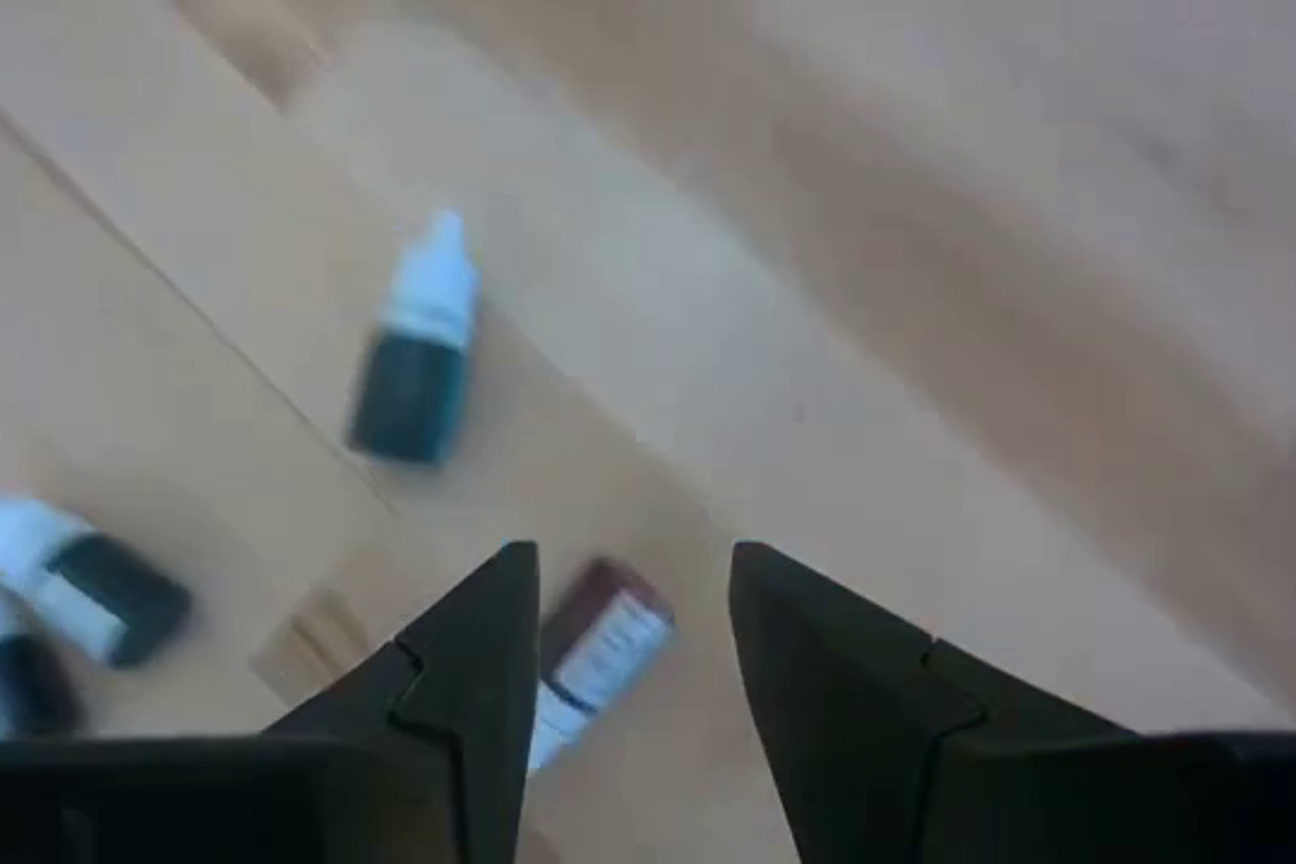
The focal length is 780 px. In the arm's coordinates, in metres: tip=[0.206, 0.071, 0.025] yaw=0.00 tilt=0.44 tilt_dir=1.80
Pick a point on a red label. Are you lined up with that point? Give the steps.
Red label: pixel (596, 644)
Where the gripper would land: (640, 546)
Offset right in the image ≈ -0.008 m
Offset up in the image ≈ -0.016 m
Image right, in the arm's axes = (cos(yaw), sin(yaw)) = (cos(0.00), sin(0.00)) = (1.000, 0.000)
Image up, in the arm's axes = (-sin(yaw), cos(yaw)) = (0.000, 1.000)
Move = offset right × image right + offset up × image up = -0.008 × (1.000, 0.000) + (-0.016) × (0.000, 1.000) = (-0.008, -0.016) m
Goal = tip + move = (0.206, 0.071) + (-0.008, -0.016) = (0.198, 0.055) m
Distance to move = √((-0.008)² + (-0.016)²) = 0.018 m
Lined up (within 0.02 m)? 0.018 < 0.02, so yes
